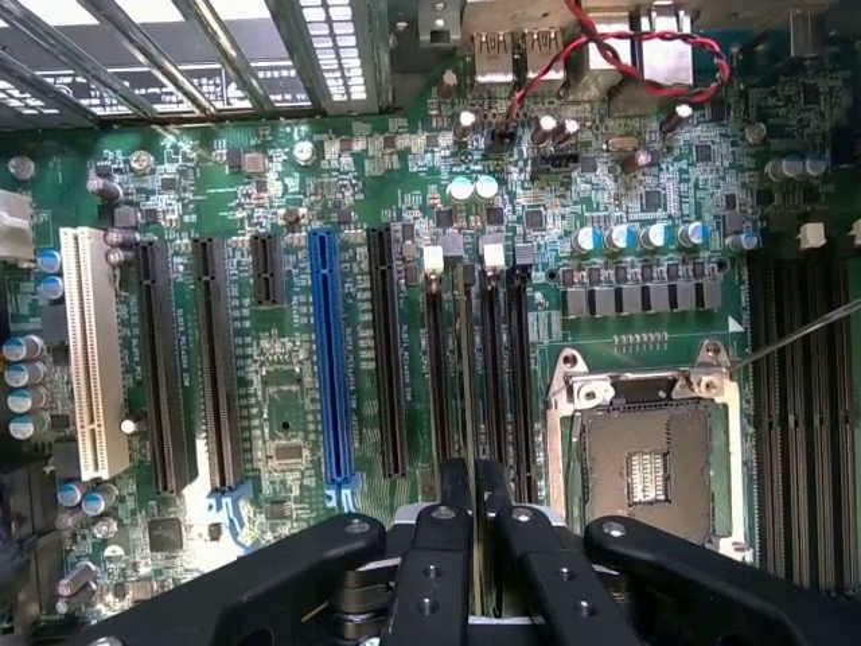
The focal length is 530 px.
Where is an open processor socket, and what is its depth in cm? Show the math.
Pixel: (645, 466)
Endpoints: (548, 459), (742, 450)
Apparent span = sqrt((742 - 548)^2 + (459 - 450)^2) = 194 px
Physical span: about 7.7 cm
Depth = focal length * physical span / apparent span = 530 * 7.7 / 194 = 21.0 cm
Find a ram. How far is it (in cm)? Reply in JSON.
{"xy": [463, 364], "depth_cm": 19.6}
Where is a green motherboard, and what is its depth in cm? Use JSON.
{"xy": [281, 202], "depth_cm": 19.4}
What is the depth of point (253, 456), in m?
0.20
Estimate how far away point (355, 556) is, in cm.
9.7
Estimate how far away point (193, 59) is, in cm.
19.3
